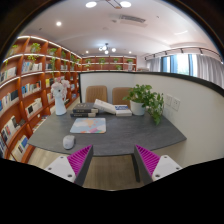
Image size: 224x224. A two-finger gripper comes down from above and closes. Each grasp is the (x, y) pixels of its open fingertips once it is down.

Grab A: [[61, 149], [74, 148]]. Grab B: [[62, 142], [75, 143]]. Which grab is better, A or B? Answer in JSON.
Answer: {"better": "B", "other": "slips"}

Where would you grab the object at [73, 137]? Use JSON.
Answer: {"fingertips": [[62, 144], [76, 141]]}

